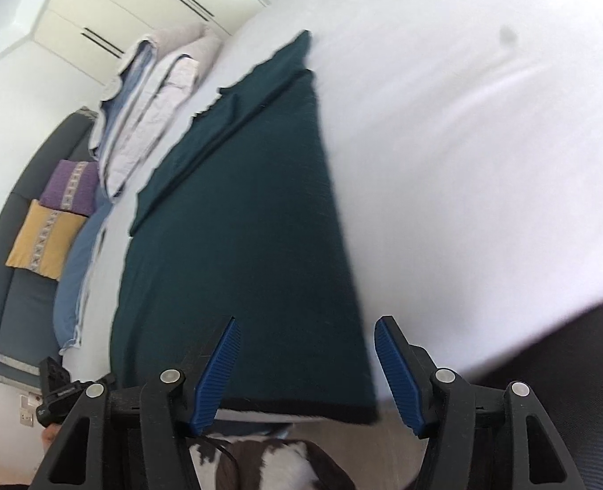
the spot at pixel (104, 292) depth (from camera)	0.626 meters
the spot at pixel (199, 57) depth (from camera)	0.915 meters
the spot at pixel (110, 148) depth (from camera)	0.981 meters
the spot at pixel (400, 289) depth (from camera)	0.163 meters
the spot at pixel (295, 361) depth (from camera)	0.182 meters
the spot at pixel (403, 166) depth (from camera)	0.197 meters
